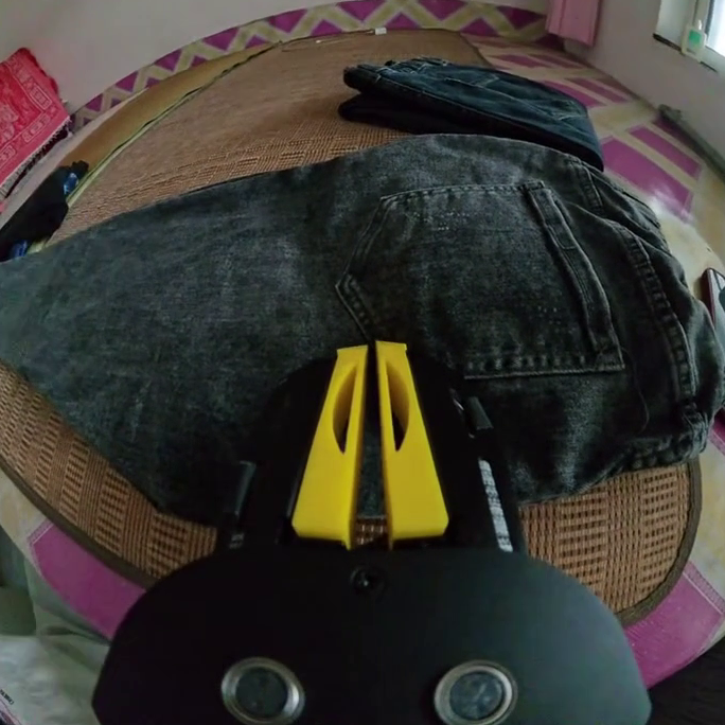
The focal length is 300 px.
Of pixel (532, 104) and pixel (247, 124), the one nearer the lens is pixel (532, 104).
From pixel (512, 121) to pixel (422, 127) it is 13.3 centimetres.
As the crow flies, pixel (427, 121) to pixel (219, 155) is 38.0 centimetres.
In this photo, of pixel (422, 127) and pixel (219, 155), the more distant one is pixel (219, 155).
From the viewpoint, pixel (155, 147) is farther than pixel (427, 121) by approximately 21.5 centimetres.
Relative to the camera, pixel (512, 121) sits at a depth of 28.3 centimetres.
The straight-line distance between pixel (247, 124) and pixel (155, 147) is 31.1 centimetres.
